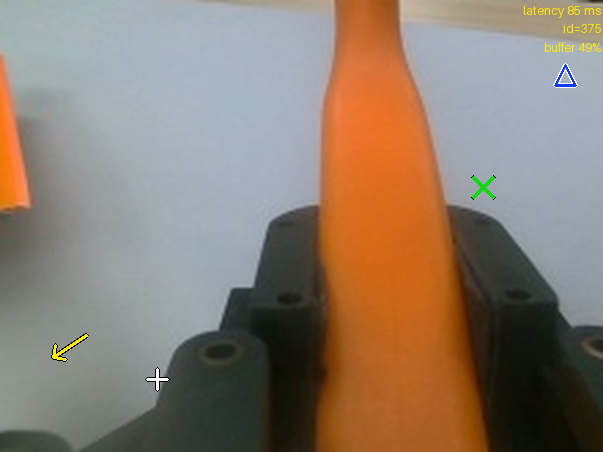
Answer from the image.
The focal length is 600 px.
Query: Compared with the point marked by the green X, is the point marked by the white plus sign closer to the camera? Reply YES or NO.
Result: YES
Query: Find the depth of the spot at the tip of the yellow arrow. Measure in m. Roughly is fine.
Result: 0.22 m
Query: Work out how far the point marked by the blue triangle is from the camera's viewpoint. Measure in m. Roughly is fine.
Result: 0.31 m
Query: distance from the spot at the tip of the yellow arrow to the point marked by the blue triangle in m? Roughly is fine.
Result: 0.28 m
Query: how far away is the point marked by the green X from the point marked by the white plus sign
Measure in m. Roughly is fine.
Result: 0.15 m
